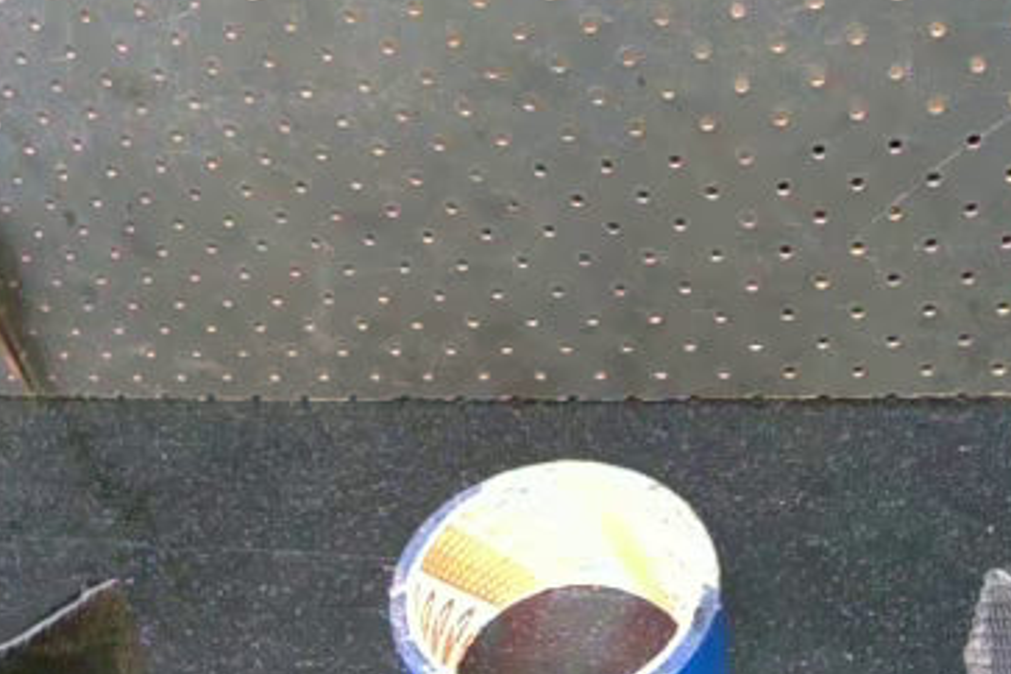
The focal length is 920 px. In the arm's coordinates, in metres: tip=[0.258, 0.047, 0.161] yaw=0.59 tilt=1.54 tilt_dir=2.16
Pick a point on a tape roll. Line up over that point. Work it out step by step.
Tape roll: pixel (563, 633)
Going straight down, the gripper lands: below the picture
Error right in the picture ~ -0.022 m
Error up in the picture ~ 0.128 m
Picture right, in the arm's axes = (cos(yaw), sin(yaw)) = (cos(0.59), sin(0.59)) = (0.831, 0.556)
Picture up, in the arm's axes = (-sin(yaw), cos(yaw)) = (-0.556, 0.831)
Move = error right * picture right + error up * picture up = -0.022 * (0.831, 0.556) + 0.128 * (-0.556, 0.831) = (-0.089, 0.094) m
New position = tip + move = (0.258, 0.047) + (-0.089, 0.094) = (0.169, 0.141) m
Length of the move = sqrt((-0.089)**2 + 0.094**2) = 0.129 m
Lined up to begin with (within 0.02 m)? 0.129 >= 0.02, so no
